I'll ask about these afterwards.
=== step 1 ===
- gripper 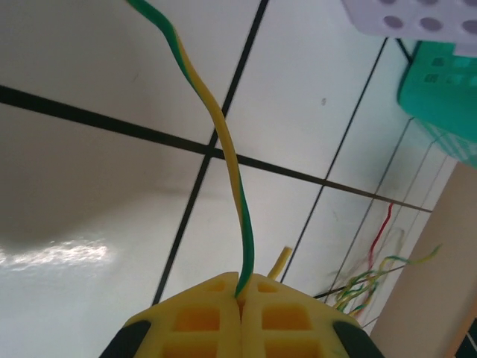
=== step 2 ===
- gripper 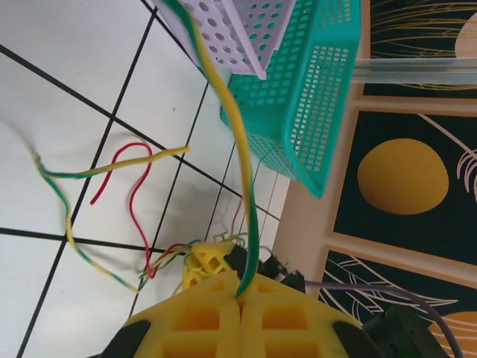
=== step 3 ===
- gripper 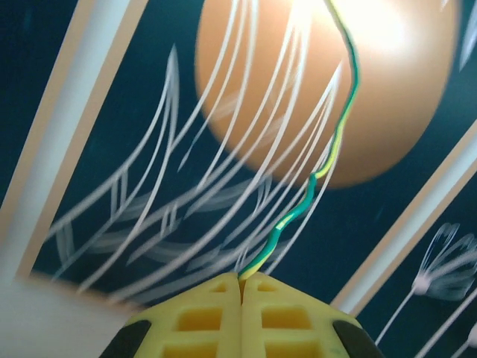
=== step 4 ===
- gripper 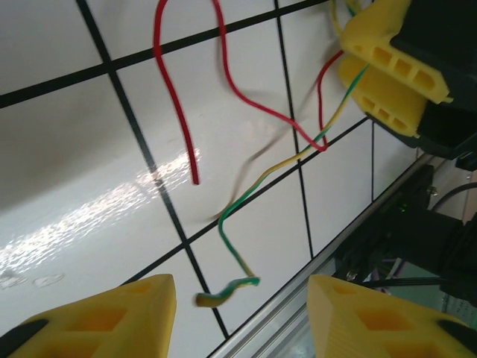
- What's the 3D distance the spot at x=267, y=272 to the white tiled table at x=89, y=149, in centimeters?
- About 16.1 centimetres.
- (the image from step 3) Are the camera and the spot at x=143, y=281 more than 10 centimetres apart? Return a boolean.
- True
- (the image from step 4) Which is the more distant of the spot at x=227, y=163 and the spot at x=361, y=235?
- The spot at x=361, y=235.
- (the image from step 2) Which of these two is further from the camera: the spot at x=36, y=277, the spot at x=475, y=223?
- The spot at x=475, y=223.
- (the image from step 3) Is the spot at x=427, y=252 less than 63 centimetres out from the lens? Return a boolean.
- True
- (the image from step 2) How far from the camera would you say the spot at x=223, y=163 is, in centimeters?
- About 40.4 centimetres.
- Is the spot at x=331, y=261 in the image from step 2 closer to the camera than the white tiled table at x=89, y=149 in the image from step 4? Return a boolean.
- False
